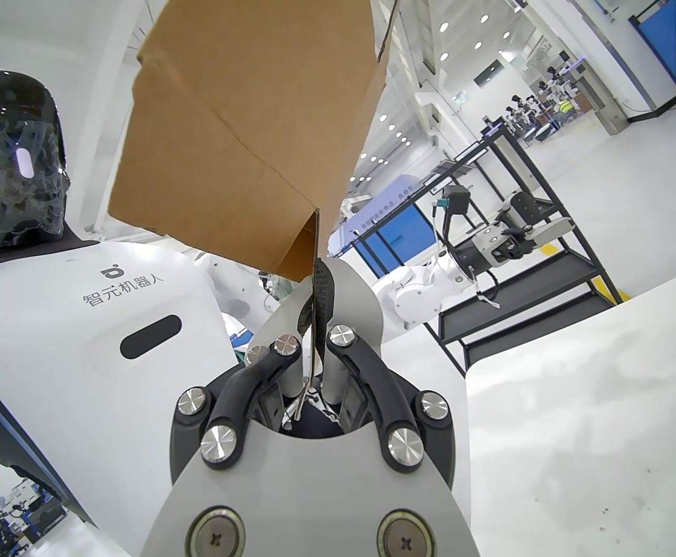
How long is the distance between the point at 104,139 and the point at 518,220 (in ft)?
15.633

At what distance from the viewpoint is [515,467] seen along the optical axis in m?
0.347

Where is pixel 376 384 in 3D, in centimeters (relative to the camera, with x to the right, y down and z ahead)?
(1.4, 3.1, 7.2)

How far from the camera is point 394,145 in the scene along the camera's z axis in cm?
555.7

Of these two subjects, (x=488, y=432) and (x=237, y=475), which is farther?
(x=488, y=432)

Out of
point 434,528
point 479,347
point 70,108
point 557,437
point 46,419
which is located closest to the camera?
point 434,528

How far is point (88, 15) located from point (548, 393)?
173.32 inches

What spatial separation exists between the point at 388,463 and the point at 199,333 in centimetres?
30.2

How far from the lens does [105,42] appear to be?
98.70 inches

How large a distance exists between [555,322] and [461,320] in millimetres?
476

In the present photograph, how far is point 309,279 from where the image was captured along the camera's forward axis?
127mm

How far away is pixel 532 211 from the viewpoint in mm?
392

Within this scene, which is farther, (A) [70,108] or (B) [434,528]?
(A) [70,108]

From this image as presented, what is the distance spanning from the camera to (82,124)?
3094mm

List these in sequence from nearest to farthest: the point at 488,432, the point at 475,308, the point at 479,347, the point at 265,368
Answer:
the point at 265,368
the point at 488,432
the point at 475,308
the point at 479,347

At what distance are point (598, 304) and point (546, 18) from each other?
3.342 metres

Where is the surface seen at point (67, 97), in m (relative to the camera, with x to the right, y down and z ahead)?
(-3.152, -2.169, 2.861)

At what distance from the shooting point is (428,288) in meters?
0.425

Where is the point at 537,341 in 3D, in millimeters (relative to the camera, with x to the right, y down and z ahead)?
(448, 143, 514)

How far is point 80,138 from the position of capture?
3.198 m

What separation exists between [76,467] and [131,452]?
0.133 ft

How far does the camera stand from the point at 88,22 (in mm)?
2302

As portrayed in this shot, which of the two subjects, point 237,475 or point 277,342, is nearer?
point 237,475
